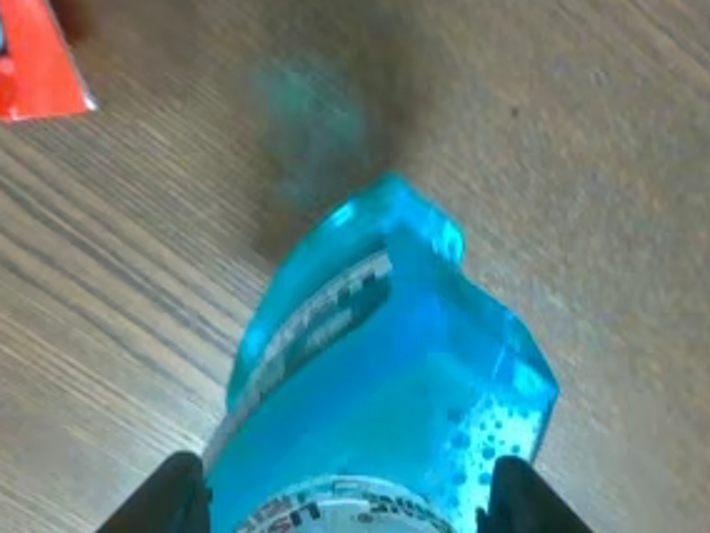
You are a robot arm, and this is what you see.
Tell me if point (308,36) is nearer to the camera than 50 cm. Yes.
Any idea how far point (308,36) is from point (666,429)? The real-world distance between point (308,36) and point (666,429) is approximately 18.5 cm.
Checking: how far is point (478,198) from my camera right now? Point (478,198) is at a depth of 26.3 cm.
Point (478,198) to point (258,231), how far? A straight line from point (478,198) to point (258,231) would be 7.2 cm long.
Which is the closer of the two, point (666,429) or point (651,31)? Looking at point (666,429) and point (651,31), the camera sits closer to point (651,31).
Say the depth of point (258,231). Point (258,231) sits 26.0 cm from the camera.
How far does the camera sit from point (411,6)? Looking through the camera, point (411,6) is about 24.3 cm away.
